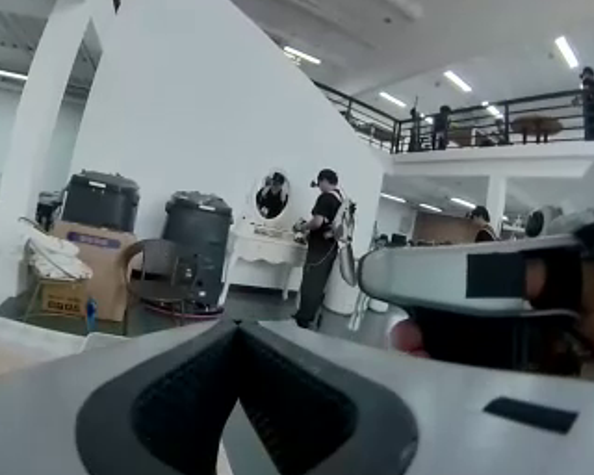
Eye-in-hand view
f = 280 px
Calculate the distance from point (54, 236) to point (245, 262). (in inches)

Approx. 79.6 in.

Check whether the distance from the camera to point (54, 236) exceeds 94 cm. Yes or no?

Yes.

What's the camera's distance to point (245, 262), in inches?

Approx. 125.0 in.

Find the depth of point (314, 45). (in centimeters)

Approx. 698.4 cm.

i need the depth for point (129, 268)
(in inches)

Approx. 68.8 in.

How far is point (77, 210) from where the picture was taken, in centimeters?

Approx. 166.0 cm.

